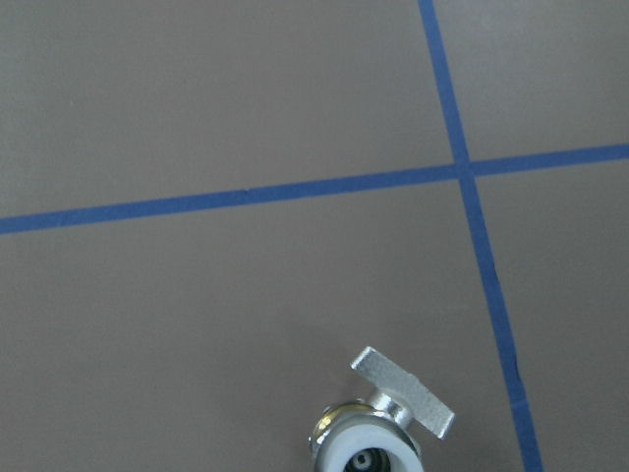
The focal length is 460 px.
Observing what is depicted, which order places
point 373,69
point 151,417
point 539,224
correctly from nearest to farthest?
point 151,417, point 539,224, point 373,69

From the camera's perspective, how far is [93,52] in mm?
294

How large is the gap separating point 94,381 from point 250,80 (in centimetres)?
20.0

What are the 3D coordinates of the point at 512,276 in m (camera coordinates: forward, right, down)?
(0.266, 0.115, 0.023)

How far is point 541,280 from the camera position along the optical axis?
26.5cm

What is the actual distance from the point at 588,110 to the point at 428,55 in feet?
0.355

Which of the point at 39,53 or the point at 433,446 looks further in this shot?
the point at 39,53

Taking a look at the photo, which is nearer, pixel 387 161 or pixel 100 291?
pixel 100 291

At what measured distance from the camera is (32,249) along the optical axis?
263 millimetres

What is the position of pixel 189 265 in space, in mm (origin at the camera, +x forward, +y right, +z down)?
(263, -72, 16)

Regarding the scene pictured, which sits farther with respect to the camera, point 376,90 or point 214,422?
point 376,90

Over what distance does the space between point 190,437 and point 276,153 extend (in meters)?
0.167

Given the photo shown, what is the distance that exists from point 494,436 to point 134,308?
210 mm

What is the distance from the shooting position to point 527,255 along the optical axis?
269mm

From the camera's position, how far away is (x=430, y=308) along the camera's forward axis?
0.855 feet

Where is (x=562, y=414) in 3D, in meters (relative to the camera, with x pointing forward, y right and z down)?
(0.249, 0.136, 0.097)

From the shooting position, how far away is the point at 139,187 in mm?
273

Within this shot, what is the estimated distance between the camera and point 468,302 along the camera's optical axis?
10.30 inches

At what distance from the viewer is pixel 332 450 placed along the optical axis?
173 mm

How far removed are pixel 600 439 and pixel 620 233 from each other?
119 mm

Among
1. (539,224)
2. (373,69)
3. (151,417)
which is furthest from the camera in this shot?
(373,69)

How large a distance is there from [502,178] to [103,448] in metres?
0.273

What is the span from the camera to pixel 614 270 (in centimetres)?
26.8
